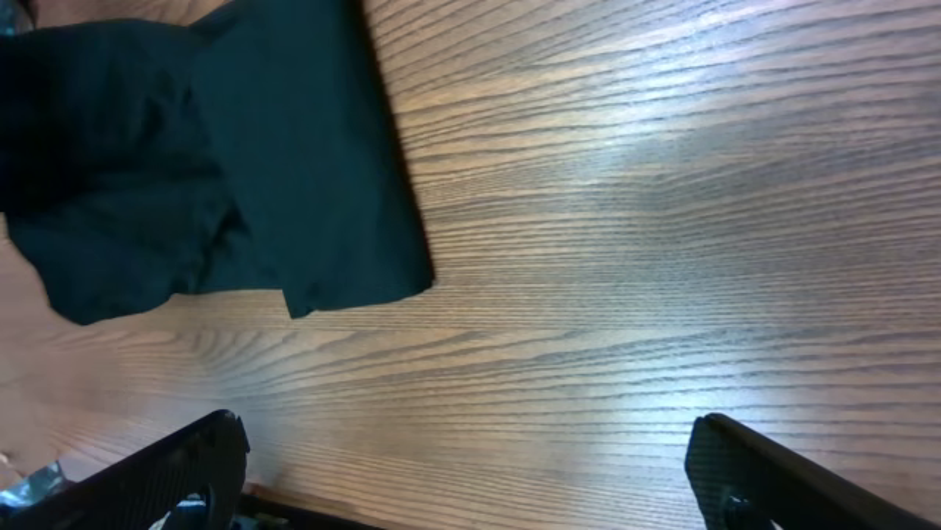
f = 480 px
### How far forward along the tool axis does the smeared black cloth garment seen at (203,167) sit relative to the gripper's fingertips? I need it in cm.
31.8cm

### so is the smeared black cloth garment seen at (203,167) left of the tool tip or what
yes

